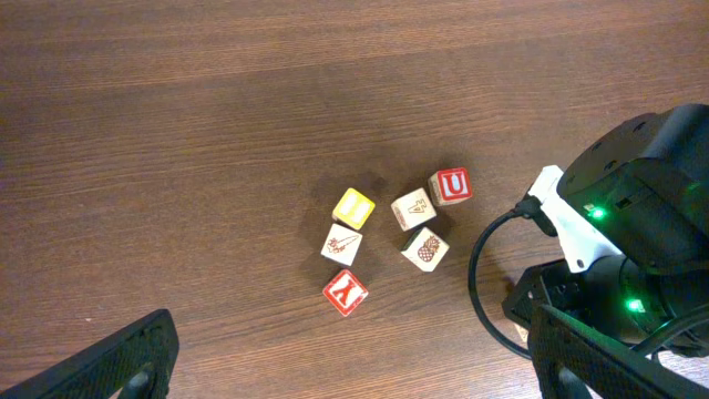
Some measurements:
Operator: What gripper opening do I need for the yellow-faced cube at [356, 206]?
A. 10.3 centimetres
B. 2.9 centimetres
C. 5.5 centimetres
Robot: B
